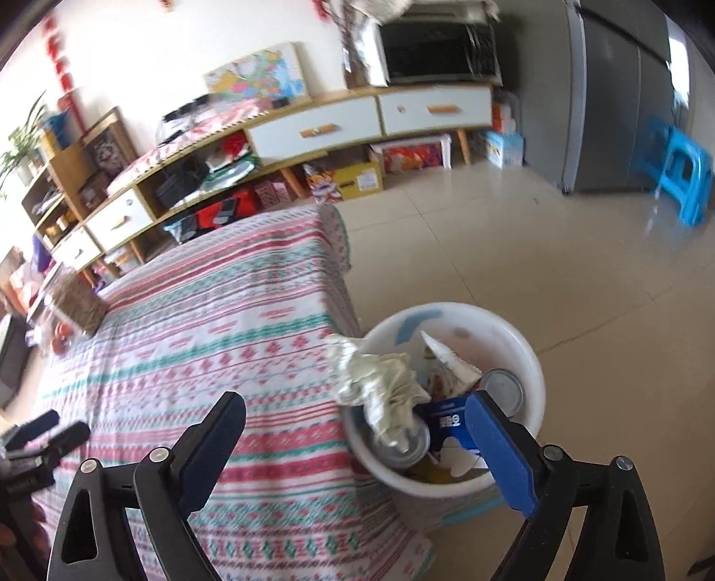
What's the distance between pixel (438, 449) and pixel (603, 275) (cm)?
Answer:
80 cm
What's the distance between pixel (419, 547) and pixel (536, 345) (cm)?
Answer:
48 cm
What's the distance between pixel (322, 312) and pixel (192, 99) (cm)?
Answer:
129 cm
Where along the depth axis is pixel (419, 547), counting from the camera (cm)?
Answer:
25 cm
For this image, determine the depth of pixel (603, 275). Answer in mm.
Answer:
629 mm
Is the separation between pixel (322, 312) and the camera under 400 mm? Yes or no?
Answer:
yes
